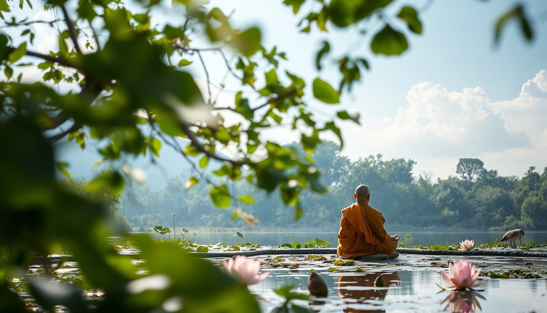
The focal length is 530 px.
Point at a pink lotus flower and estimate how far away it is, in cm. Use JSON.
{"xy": [462, 276], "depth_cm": 291.0}
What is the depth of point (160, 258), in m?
1.058
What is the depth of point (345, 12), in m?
1.439
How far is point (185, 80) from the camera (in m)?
1.076
